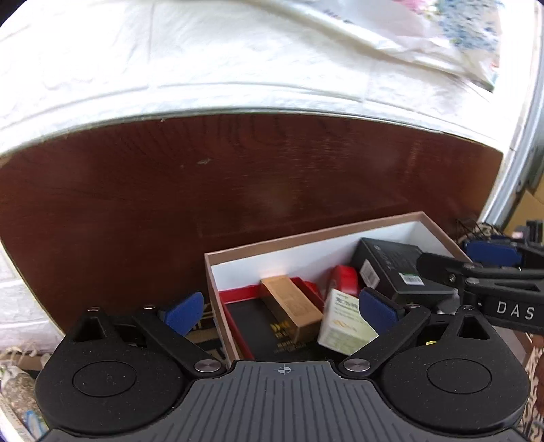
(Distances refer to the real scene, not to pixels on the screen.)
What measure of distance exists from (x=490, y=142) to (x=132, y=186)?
2.272 feet

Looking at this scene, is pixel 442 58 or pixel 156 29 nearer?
pixel 156 29

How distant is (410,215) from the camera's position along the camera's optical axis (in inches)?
12.68

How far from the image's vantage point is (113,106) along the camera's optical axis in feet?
0.45

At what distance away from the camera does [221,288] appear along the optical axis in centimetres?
25.5

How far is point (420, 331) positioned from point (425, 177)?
30.1 centimetres

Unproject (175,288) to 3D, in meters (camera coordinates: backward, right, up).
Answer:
(-0.242, -0.110, -0.059)

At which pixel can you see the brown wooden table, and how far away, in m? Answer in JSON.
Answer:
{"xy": [170, 187], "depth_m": 0.181}

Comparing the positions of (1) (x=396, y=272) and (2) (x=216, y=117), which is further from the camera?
(1) (x=396, y=272)

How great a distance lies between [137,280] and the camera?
216mm

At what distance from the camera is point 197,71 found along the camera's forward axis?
0.15 m

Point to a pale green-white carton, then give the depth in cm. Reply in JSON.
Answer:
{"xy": [342, 322], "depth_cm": 19.3}

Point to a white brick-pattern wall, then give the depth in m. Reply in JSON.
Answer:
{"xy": [170, 68], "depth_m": 0.143}

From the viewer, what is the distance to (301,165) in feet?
0.72

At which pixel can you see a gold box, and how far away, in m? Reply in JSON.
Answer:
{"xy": [291, 302], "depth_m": 0.250}

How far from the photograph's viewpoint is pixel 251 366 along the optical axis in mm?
61

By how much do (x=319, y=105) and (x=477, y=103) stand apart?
0.37 meters

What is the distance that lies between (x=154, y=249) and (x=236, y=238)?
0.258 ft

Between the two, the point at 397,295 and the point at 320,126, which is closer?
the point at 320,126

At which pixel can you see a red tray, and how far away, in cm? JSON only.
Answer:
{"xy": [238, 296], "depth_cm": 27.1}

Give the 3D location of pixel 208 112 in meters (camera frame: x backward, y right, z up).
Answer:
(-0.163, -0.053, 0.085)

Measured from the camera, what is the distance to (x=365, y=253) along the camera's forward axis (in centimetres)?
29.3
